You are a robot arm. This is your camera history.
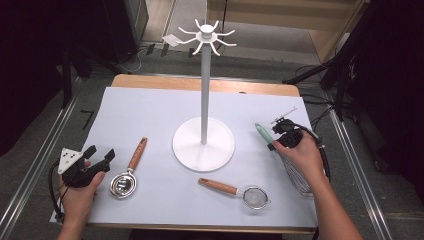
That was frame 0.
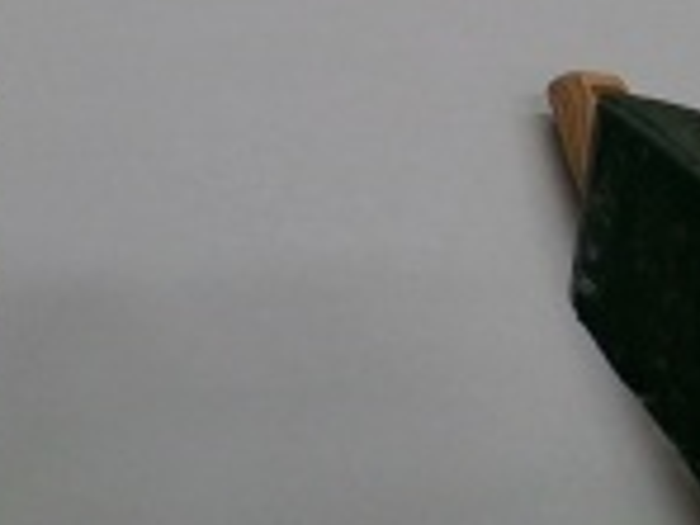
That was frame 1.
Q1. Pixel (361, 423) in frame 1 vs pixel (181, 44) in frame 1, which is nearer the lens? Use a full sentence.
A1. Of pixel (361, 423) in frame 1 and pixel (181, 44) in frame 1, nearest the camera position is pixel (361, 423) in frame 1.

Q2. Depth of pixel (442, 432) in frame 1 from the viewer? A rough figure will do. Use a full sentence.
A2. Looking through the camera, pixel (442, 432) in frame 1 is about 16 centimeters away.

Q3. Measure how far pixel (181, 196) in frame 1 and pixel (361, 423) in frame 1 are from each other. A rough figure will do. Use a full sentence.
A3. The segment joining pixel (181, 196) in frame 1 and pixel (361, 423) in frame 1 has a length of 5 centimeters.

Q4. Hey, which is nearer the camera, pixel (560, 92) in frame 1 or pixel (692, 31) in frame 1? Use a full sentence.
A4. Of pixel (560, 92) in frame 1 and pixel (692, 31) in frame 1, the lower depth value goes to pixel (560, 92) in frame 1.

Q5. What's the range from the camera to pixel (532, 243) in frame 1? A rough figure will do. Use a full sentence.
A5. Judging by eye, pixel (532, 243) in frame 1 is 19 centimeters from the camera.

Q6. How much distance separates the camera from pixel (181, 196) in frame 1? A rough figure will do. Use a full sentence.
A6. Pixel (181, 196) in frame 1 sits 18 centimeters from the camera.

